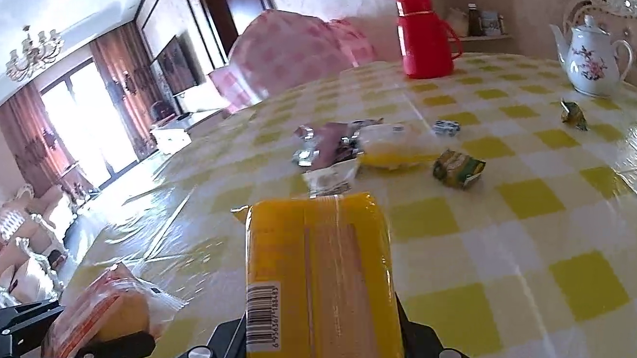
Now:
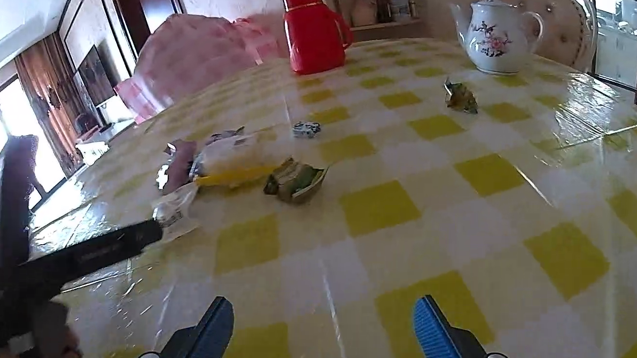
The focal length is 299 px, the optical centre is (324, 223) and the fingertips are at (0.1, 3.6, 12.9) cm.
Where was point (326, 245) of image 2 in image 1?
[498, 224]
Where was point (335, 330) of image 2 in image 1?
[525, 290]
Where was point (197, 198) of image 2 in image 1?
[358, 175]
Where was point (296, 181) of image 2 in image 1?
[461, 169]
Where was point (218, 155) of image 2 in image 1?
[378, 138]
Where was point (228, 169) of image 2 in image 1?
[387, 152]
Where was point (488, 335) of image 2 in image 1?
[626, 298]
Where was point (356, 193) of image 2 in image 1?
[510, 185]
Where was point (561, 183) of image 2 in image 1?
out of view
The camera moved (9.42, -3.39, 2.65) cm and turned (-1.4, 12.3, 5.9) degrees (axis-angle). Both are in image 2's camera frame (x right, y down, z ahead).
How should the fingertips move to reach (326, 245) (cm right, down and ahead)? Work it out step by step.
In image 1: (498, 224)
Lens distortion: too large to triangulate
Depth ≈ 22.1 cm
Right of the camera = (x − centre x) × depth / focal length = (326 − 324) × 22.1 / 299 = 0.1 cm
Down from the camera = (y − centre y) × depth / focal length = (245 − 223) × 22.1 / 299 = 1.6 cm
From the fingertips = (right, down, depth) − fingertips = (0.1, 1.6, 22.1) − (0.1, 3.6, 12.9) = (0.0, -2.0, 9.2) cm
Between the fingers? no
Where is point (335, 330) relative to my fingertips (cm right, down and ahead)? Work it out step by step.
In image 1: (525, 290)
Lens distortion: too large to triangulate
Depth ≈ 16.7 cm
Right of the camera ≈ 0.6 cm
Down from the camera ≈ 6.2 cm
From the fingertips = (right, down, depth) − fingertips = (0.6, 6.2, 16.7) − (0.1, 3.6, 12.9) = (0.5, 2.6, 3.8) cm
Between the fingers? no
